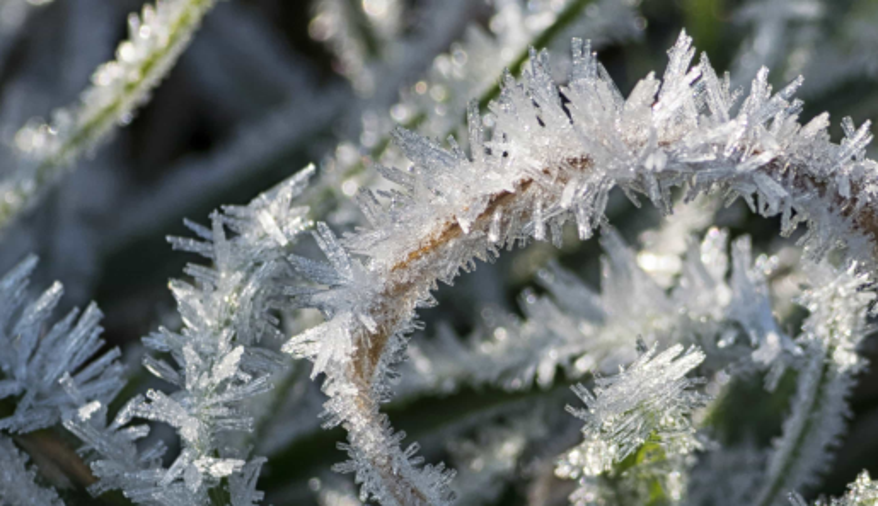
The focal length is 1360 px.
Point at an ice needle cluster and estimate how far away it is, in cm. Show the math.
Position in the image: (205, 363)
Opposite edges: (144, 503), (307, 169)
Apparent size = sqrt((307 - 144)**2 + (503 - 169)**2) = 372 px
Actual size ~ 2.8 cm
Distance = focal length * actual size / apparent size = 1360 * 2.8 / 372 = 10.2 cm
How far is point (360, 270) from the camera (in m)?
0.096
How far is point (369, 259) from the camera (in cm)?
9.9
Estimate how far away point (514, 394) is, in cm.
13.2
